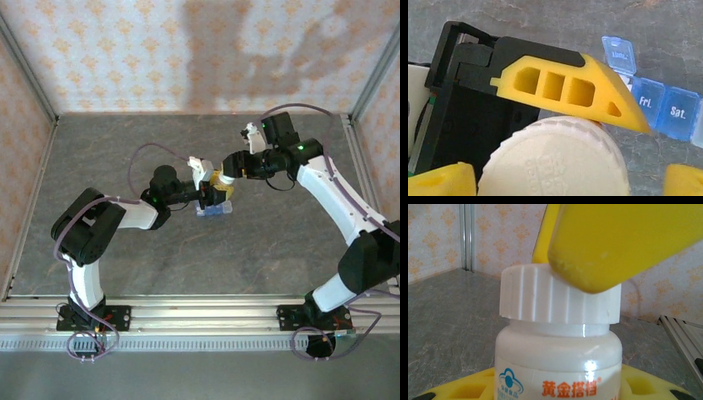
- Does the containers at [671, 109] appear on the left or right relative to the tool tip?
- Right.
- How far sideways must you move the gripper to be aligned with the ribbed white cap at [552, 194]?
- 0.4 centimetres left.
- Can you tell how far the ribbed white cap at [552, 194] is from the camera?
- ~8.4 centimetres.
